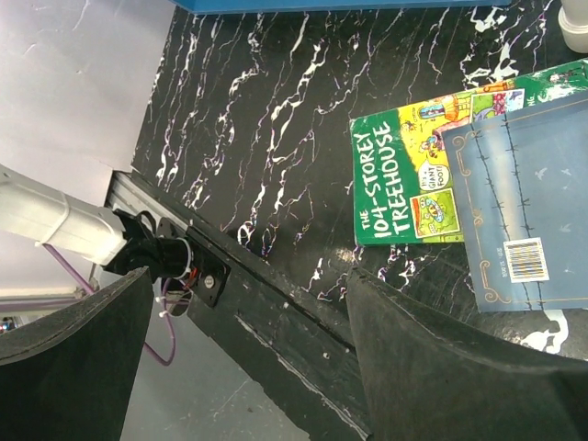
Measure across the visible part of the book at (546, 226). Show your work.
True size ~ 14.4 cm
Opposite edges: (542, 104), (550, 308)
Apparent size = sqrt((550 - 542)**2 + (308 - 104)**2) = 204 px
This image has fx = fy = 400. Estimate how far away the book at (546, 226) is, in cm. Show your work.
Depth = focal length * true size / apparent size = 400 * 14.4 / 204 = 28.2 cm
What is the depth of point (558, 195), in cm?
27.5
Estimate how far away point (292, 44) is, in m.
0.526
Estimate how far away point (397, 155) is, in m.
0.381
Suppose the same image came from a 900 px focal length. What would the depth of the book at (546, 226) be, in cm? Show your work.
Depth = focal length * true size / apparent size = 900 * 14.4 / 204 = 63.5 cm
